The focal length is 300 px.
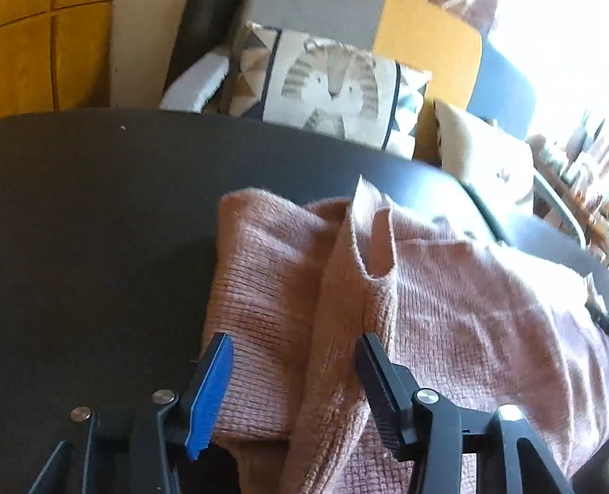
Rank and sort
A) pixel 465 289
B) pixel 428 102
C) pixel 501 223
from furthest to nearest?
1. pixel 428 102
2. pixel 501 223
3. pixel 465 289

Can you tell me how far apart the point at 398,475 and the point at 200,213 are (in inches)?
7.50

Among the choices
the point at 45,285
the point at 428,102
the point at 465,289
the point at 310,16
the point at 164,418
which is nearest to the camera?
the point at 164,418

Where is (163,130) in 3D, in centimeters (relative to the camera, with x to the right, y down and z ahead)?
(-14.1, -12.0, 25.5)

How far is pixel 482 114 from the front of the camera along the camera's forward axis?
82.8 cm

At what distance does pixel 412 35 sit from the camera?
0.674 m

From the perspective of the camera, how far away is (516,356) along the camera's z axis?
15.5cm

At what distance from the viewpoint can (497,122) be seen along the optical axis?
0.852 metres

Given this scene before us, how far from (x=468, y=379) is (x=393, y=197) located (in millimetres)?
185

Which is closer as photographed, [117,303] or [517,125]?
[117,303]

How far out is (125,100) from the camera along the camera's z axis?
3.065 feet

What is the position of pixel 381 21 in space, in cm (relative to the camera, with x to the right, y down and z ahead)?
(23.2, -66.3, 65.0)

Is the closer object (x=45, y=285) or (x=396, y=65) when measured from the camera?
(x=45, y=285)

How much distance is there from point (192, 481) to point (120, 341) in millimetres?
75

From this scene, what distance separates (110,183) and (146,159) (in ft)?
0.138

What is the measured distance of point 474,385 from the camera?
0.138 m

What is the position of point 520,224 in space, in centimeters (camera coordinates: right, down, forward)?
(33.7, -4.1, 36.7)

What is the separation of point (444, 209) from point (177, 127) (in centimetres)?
29.8

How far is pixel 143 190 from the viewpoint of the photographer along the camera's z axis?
0.626 ft

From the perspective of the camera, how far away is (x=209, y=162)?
9.24 inches

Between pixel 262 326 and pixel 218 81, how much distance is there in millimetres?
569

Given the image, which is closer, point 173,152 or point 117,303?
point 117,303

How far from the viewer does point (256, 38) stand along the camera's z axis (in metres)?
0.598
